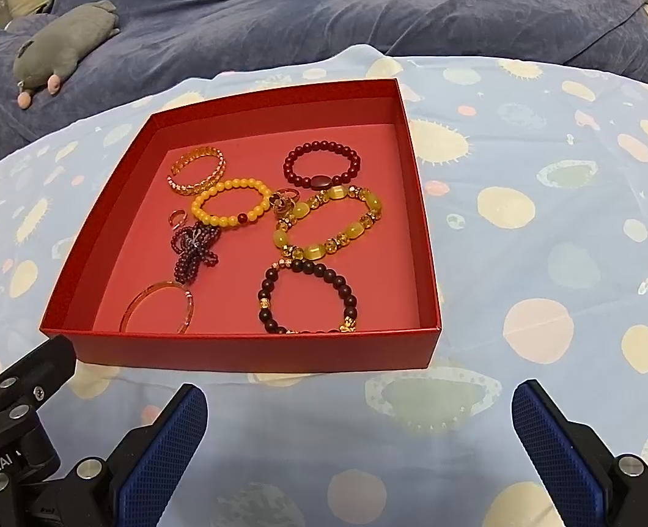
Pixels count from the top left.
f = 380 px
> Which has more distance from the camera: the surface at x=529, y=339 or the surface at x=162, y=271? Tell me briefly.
The surface at x=162, y=271 is deeper.
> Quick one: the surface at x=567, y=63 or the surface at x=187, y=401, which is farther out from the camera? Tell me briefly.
Probably the surface at x=567, y=63.
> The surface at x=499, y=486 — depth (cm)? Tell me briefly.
15.4cm or so.
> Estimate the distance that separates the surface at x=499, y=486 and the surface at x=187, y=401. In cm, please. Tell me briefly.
Somewhere around 15.8cm.
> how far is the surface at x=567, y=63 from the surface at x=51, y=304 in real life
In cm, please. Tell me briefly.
My estimate is 111.8cm.
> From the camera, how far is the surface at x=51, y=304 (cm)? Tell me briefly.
Approximately 20.6cm.
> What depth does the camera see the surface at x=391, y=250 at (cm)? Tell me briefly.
Depth: 25.2cm.
